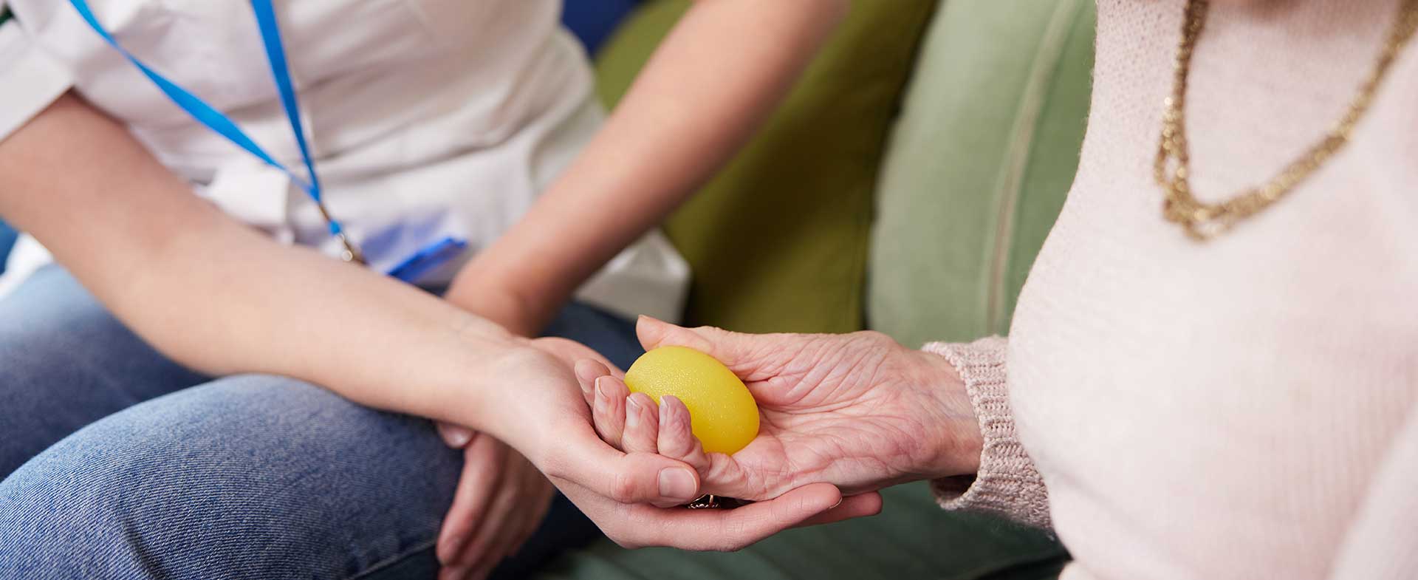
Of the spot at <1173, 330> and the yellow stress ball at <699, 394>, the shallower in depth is the spot at <1173, 330>.
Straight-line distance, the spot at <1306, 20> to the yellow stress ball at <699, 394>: 11.0 inches.
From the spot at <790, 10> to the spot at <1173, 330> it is 14.4 inches.
